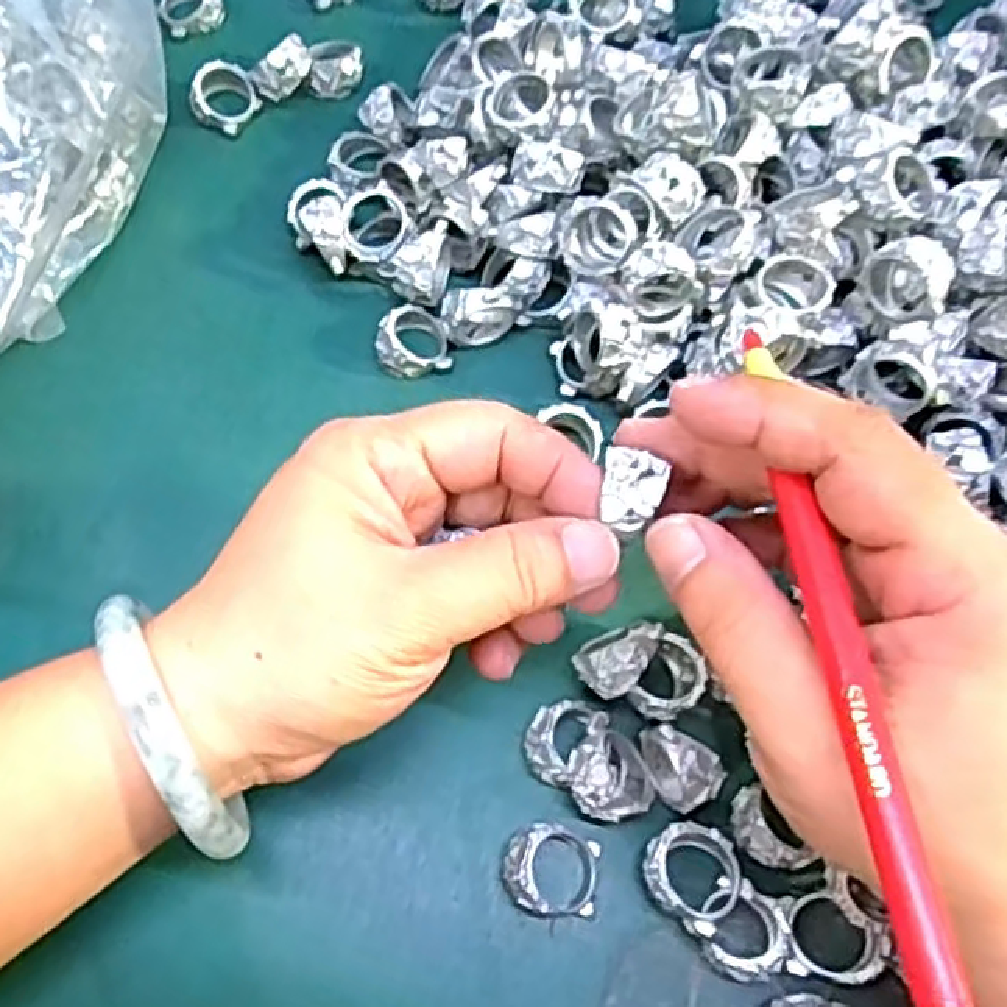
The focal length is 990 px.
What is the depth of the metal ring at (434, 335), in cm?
33.2
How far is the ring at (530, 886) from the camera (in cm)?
26.7
